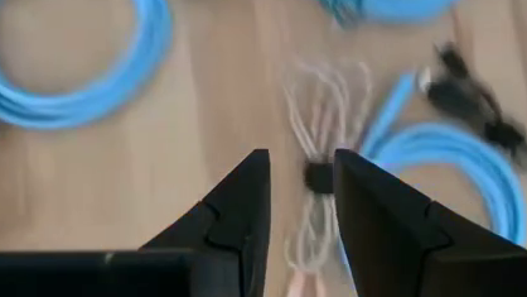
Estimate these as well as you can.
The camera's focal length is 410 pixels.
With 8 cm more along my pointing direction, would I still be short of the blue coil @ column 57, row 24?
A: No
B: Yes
B: Yes
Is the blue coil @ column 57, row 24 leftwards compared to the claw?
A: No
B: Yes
B: Yes
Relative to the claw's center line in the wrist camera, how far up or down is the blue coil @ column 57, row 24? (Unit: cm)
0.6 cm up
